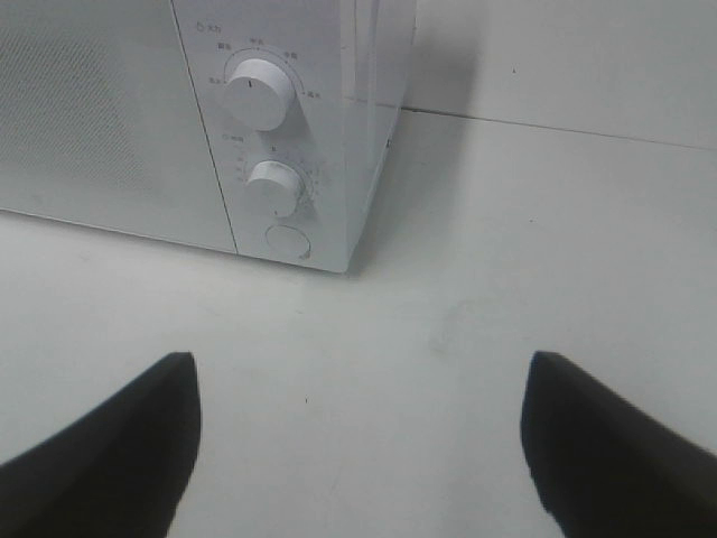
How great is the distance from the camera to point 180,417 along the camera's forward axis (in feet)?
0.358

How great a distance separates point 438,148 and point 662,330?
0.856 feet

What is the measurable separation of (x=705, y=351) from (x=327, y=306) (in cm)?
28.5

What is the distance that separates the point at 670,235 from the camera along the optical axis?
1.618 ft

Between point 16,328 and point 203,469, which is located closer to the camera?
point 203,469

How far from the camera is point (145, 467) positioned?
3.67 inches

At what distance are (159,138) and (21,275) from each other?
0.193 meters

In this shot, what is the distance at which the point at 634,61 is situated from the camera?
0.660 metres

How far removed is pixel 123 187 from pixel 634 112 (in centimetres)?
51.1

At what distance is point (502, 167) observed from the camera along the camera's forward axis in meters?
0.548

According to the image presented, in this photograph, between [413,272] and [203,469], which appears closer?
[203,469]

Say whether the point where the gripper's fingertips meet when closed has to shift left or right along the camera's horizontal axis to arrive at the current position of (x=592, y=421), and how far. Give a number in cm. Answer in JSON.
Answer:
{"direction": "right", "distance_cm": 3.8}

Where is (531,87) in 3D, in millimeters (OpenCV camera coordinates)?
(193, -178, 629)

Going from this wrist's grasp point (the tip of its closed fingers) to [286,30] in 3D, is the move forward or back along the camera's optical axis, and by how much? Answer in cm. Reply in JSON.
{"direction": "forward", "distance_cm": 17.4}

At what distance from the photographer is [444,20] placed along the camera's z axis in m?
0.721

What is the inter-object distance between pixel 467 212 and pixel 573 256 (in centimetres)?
9.7

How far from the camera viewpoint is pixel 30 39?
1.114ft

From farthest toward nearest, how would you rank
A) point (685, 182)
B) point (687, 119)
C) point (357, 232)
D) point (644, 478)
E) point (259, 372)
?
point (687, 119) > point (685, 182) > point (357, 232) > point (259, 372) > point (644, 478)

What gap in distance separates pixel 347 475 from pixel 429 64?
18.81 inches

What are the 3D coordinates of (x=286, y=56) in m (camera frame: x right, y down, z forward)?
(-0.039, -0.104, 0.306)

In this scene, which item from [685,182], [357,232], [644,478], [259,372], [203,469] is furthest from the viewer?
[685,182]

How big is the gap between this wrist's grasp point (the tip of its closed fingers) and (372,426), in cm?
27.5

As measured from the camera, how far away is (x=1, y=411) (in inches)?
15.29

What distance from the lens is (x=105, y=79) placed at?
35.0 centimetres

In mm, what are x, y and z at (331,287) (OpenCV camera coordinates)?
(-22, 33, 455)

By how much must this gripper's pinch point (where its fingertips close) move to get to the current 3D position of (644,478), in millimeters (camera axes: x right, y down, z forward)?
(39, 0, -44)

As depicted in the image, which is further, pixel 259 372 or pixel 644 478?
pixel 259 372
